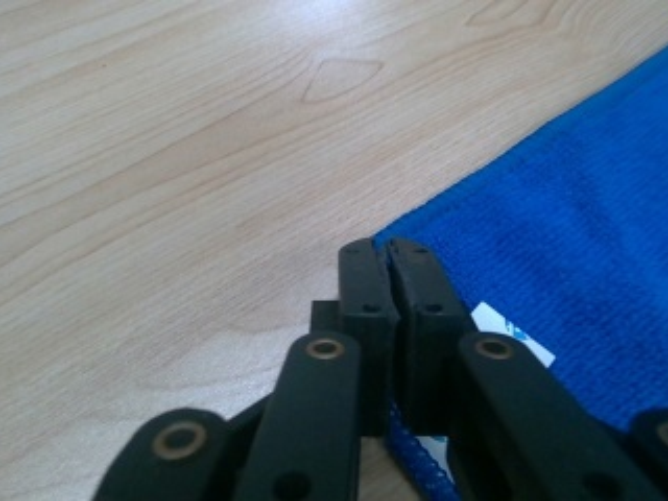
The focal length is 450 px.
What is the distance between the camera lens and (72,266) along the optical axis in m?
0.117

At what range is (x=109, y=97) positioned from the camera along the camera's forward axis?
140 mm

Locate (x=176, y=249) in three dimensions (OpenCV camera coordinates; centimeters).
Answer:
(-4.2, 0.0, 12.0)

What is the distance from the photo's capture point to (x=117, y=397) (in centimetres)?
10.4

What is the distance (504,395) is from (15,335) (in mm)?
111

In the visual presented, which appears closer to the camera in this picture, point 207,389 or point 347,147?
point 207,389

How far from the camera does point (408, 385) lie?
7.9cm

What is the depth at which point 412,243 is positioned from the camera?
97mm

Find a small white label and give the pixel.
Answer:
(514, 337)

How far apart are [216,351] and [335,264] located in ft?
0.121

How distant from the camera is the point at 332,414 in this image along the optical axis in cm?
5.8

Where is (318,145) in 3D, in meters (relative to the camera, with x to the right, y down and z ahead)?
(-0.005, -0.032, 0.136)

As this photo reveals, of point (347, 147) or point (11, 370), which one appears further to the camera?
point (347, 147)

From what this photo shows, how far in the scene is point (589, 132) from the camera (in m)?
0.129

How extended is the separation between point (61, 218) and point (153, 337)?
4.4 cm

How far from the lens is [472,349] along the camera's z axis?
0.071 metres

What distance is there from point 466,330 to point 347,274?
25 millimetres

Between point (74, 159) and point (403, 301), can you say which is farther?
point (74, 159)
